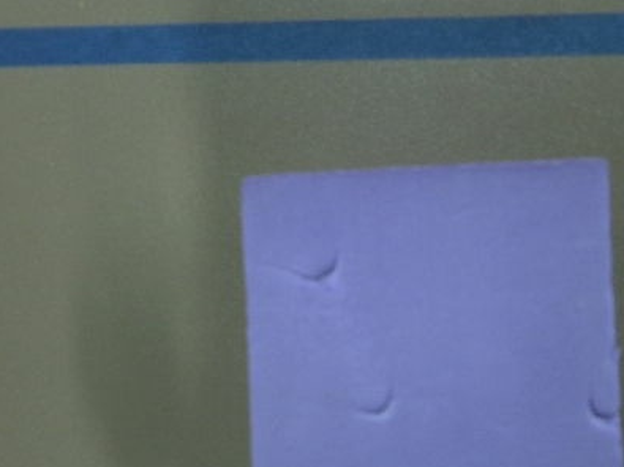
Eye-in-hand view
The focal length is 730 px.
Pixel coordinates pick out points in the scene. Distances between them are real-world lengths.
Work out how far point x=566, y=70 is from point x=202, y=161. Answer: ~0.094 m
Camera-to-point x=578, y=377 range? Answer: ~0.118 m
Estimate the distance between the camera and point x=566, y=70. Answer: ~0.181 m
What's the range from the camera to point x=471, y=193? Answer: ~0.121 m
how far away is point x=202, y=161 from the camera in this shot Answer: ~0.189 m
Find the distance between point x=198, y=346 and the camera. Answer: ~0.187 m
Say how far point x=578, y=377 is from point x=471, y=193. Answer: ~0.035 m
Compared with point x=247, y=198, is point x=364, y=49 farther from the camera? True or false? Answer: True
